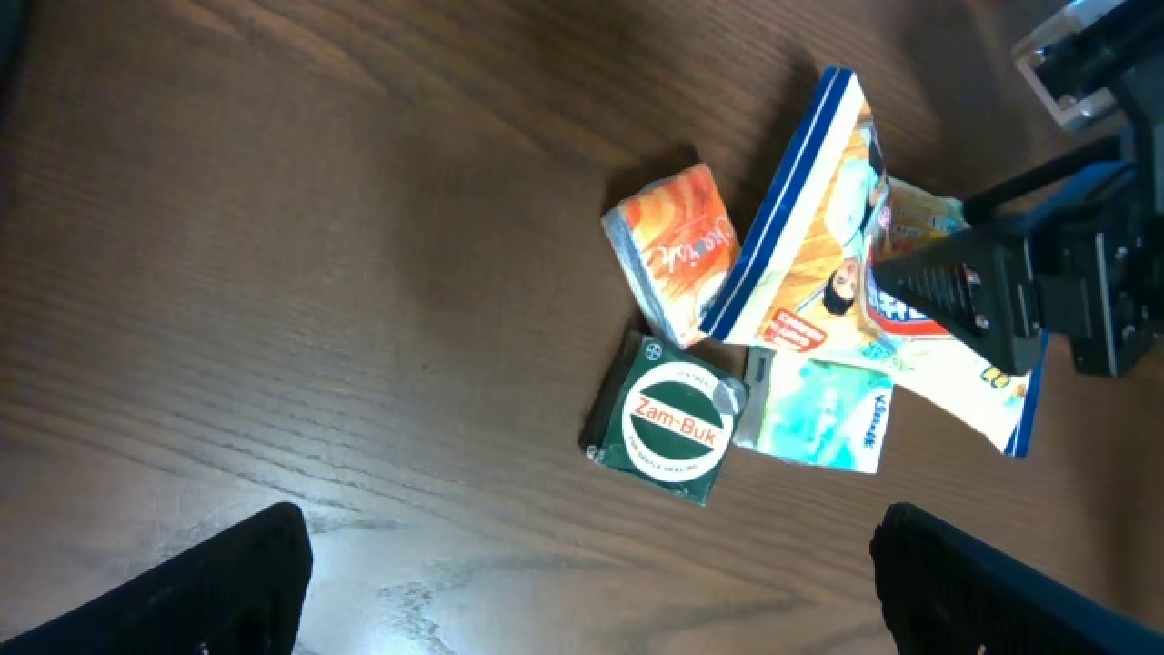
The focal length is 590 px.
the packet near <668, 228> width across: 53 millimetres
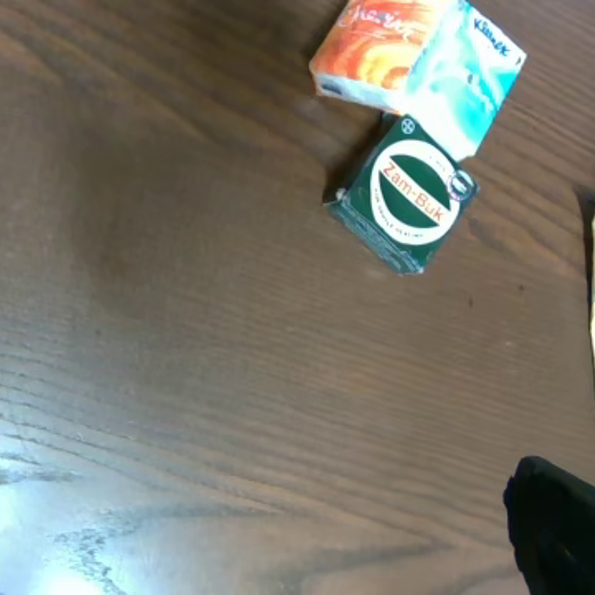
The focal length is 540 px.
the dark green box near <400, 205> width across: 61 millimetres
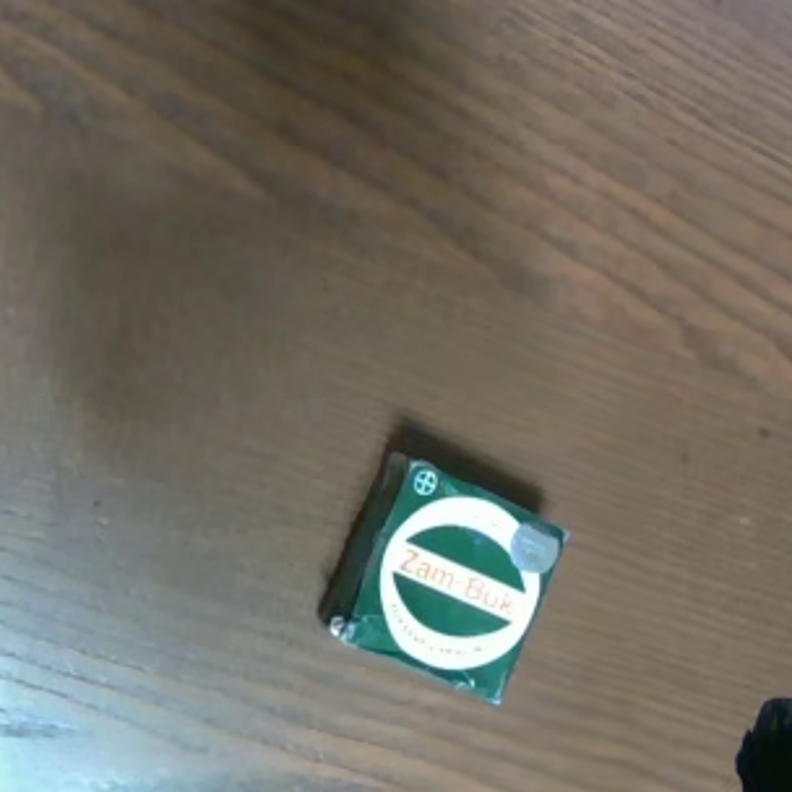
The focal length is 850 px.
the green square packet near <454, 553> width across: 65 millimetres
